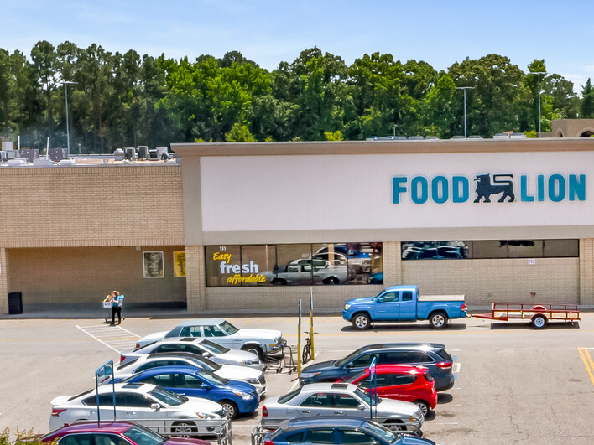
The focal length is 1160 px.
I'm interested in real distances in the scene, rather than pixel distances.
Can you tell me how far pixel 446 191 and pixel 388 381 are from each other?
21.8 metres

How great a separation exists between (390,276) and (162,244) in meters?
9.87

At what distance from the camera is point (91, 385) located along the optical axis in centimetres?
3440

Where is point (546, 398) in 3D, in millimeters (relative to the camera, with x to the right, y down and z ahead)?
(6586, 4679, 29991)

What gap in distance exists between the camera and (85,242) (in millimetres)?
51676

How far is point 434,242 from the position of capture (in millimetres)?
50120

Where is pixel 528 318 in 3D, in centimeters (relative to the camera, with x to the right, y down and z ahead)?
(909, 380, 4493)

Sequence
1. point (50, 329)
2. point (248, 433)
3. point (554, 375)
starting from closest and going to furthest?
point (248, 433), point (554, 375), point (50, 329)

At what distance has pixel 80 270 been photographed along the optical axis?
53.9 metres

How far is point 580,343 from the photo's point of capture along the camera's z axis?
129 ft

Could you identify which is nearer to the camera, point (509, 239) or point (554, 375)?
point (554, 375)

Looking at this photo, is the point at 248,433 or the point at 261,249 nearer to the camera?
the point at 248,433

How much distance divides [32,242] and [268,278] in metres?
10.0

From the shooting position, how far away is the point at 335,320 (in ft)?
157

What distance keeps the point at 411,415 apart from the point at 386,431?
111 inches

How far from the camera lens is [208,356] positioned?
32.9m

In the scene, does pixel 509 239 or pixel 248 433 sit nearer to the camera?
pixel 248 433

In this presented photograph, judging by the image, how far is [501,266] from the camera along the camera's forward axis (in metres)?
49.6

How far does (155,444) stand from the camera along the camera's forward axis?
22976 mm

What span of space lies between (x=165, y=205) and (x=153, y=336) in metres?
14.6

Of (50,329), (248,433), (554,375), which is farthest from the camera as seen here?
(50,329)

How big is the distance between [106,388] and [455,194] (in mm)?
25081

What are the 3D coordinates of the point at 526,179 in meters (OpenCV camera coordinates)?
(9.82, -1.88, 49.08)
